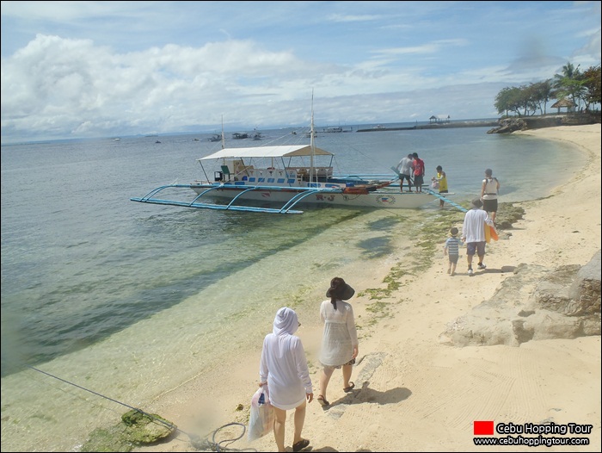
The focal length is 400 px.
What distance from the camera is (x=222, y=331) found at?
29.1 feet

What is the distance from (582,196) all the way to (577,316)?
41.3ft

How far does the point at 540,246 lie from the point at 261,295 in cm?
733

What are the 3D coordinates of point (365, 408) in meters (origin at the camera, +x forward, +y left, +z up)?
(4.75, -0.77, -2.16)

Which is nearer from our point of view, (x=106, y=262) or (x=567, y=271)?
(x=567, y=271)

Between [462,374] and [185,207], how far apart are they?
79.4ft

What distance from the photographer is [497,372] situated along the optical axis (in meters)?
4.73

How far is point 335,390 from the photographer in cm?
546

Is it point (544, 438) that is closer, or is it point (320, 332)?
point (544, 438)

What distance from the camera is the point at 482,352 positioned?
5.24 m

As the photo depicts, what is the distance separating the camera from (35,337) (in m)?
9.48

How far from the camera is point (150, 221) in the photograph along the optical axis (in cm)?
2241

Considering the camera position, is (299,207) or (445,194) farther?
(299,207)

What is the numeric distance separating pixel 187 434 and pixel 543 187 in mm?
21735

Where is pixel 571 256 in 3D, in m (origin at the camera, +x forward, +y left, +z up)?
(8.84, -5.98, -0.66)

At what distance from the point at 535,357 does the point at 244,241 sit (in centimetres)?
1341

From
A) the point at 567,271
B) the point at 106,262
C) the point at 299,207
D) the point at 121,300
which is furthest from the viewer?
the point at 299,207

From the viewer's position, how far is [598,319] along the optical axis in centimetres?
482

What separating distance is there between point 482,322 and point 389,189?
55.6 ft

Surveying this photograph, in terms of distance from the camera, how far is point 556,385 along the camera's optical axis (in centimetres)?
416

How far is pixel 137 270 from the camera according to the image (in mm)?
14055

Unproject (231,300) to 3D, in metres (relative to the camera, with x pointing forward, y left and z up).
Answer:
(10.60, 1.83, -1.97)

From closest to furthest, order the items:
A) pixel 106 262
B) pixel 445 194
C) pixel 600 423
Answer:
pixel 600 423, pixel 106 262, pixel 445 194
